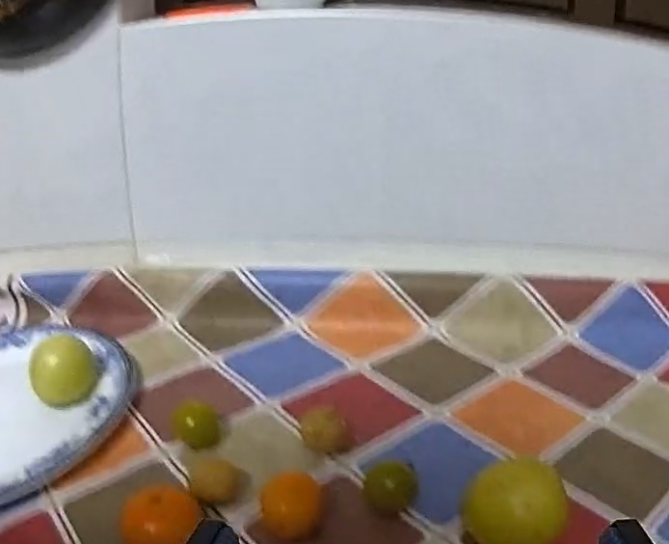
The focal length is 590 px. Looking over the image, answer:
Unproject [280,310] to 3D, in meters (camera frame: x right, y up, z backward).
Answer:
(-0.043, -0.029, -0.469)

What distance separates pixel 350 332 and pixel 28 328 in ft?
0.908

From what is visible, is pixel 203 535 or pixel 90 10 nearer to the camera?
pixel 203 535

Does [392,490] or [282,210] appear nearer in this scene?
[392,490]

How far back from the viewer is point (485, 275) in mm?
457

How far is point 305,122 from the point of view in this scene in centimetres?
45.0

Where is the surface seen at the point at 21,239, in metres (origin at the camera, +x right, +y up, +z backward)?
(-0.292, 0.039, -0.501)

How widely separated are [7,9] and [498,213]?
43.2cm

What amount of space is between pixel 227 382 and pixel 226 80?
0.744 ft

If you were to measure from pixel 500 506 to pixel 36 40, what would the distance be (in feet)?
1.539

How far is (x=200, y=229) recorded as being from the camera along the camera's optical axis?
490mm

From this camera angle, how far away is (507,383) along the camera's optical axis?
15.55 inches

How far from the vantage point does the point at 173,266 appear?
1.582 feet

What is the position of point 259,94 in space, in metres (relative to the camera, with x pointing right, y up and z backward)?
(-0.060, 0.138, -0.444)

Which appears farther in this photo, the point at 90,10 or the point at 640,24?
the point at 640,24

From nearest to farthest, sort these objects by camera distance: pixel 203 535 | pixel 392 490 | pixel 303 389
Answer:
pixel 203 535
pixel 392 490
pixel 303 389

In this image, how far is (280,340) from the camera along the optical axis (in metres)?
0.455

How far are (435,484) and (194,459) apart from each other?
0.458 feet

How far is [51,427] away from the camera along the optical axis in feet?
1.149

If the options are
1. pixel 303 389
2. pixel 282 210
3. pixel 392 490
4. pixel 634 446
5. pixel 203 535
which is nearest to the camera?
pixel 203 535

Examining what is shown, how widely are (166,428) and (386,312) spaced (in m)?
0.192

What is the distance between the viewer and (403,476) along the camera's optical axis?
0.281 m

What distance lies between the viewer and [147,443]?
340 millimetres
